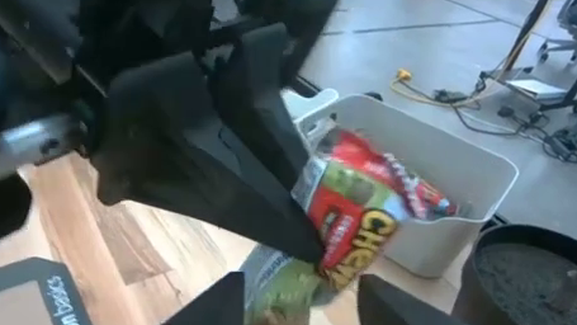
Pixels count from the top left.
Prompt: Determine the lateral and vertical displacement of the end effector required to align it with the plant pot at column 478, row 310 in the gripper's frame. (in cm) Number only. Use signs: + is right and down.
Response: (12.4, 9.0)

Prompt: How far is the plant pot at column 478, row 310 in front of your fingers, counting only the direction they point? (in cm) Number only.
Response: 12.5

